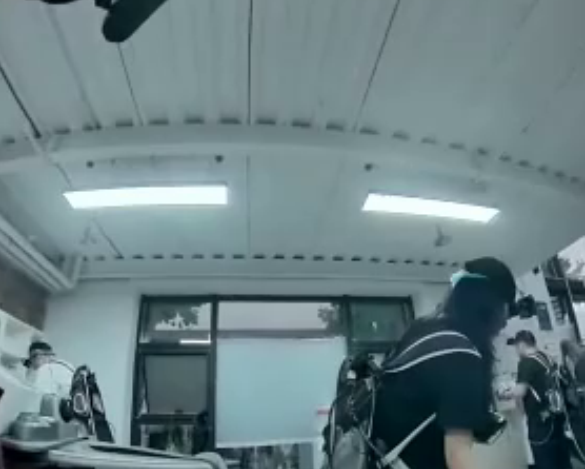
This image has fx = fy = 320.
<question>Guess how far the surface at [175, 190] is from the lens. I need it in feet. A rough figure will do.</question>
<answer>Approximately 7 feet.</answer>
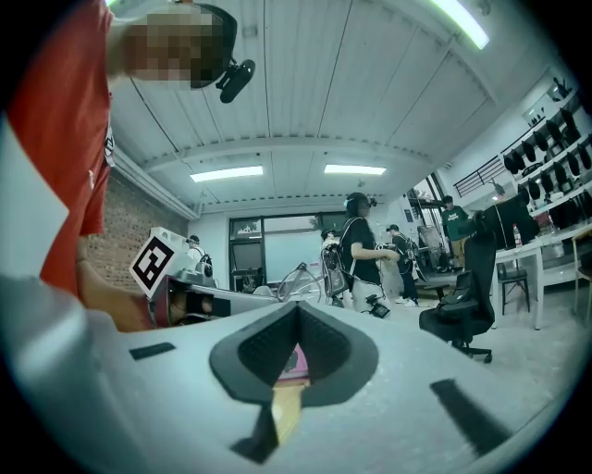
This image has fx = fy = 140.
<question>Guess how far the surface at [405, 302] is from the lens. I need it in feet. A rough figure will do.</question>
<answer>Approximately 7 feet.</answer>
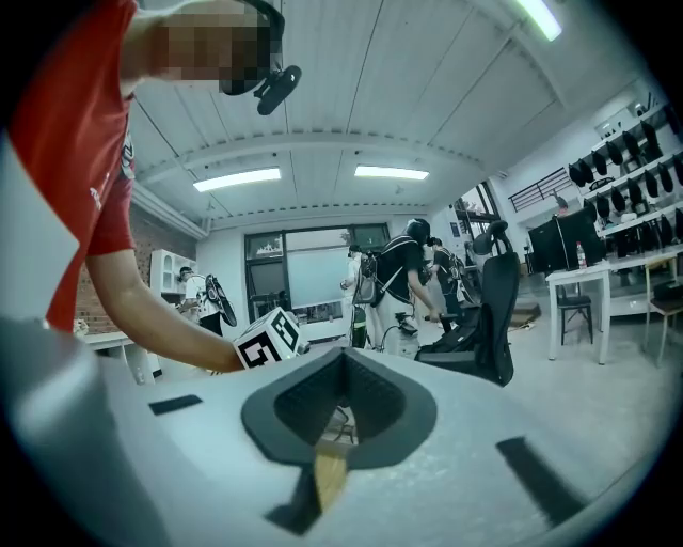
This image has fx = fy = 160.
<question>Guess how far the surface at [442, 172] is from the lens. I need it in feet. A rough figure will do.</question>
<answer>Approximately 8 feet.</answer>
